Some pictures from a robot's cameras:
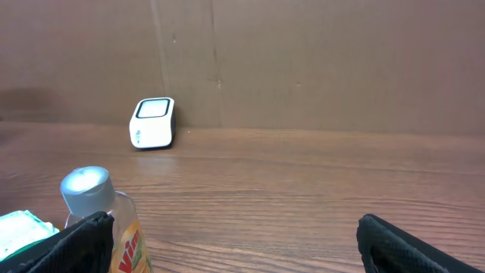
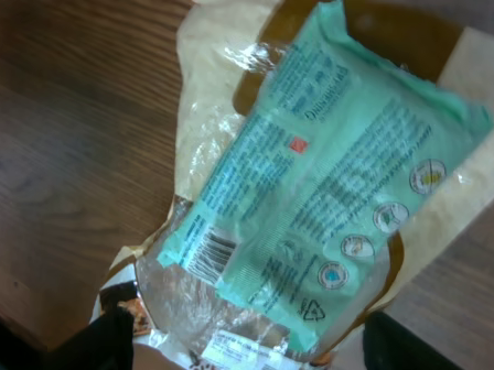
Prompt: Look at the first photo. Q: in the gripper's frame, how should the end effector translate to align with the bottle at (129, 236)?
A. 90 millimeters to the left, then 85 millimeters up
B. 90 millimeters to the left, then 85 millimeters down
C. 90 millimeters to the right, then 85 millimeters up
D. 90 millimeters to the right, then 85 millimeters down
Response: B

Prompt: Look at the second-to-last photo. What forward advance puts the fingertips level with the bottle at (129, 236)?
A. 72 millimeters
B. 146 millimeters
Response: A

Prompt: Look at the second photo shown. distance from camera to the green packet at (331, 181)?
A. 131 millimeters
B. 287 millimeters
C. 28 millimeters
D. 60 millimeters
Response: A

